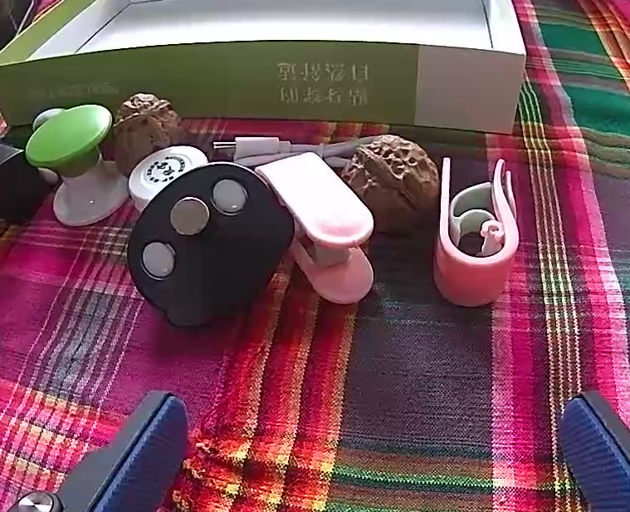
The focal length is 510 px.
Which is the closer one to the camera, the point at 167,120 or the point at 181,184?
the point at 181,184

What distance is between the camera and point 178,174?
0.153 m

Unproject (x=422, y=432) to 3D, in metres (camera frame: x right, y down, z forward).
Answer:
(0.025, 0.042, 0.113)

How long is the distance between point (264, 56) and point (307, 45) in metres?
0.017

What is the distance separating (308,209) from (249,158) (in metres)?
0.044

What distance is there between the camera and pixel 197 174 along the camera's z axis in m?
0.142

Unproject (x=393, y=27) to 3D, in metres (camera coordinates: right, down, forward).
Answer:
(0.038, -0.118, 0.243)

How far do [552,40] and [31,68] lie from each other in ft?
0.854

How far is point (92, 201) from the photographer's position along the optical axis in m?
0.171

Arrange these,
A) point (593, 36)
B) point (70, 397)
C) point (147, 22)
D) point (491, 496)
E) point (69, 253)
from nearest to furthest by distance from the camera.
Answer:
point (491, 496)
point (70, 397)
point (69, 253)
point (593, 36)
point (147, 22)

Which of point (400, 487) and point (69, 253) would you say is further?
point (69, 253)

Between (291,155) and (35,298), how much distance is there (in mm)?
99

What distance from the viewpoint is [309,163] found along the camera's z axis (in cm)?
14.6

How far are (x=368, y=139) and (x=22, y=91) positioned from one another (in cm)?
16.4

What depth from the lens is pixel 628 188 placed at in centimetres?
15.8

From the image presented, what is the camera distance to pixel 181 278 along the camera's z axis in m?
0.135

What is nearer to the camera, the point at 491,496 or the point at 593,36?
the point at 491,496

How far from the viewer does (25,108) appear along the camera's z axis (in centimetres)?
21.1

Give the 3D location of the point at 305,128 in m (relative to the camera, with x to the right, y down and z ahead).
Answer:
(-0.004, -0.049, 0.192)

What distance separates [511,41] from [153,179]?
0.138 m

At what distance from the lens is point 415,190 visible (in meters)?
0.142

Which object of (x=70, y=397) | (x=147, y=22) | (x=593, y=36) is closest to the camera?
(x=70, y=397)

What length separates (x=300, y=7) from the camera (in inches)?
10.61
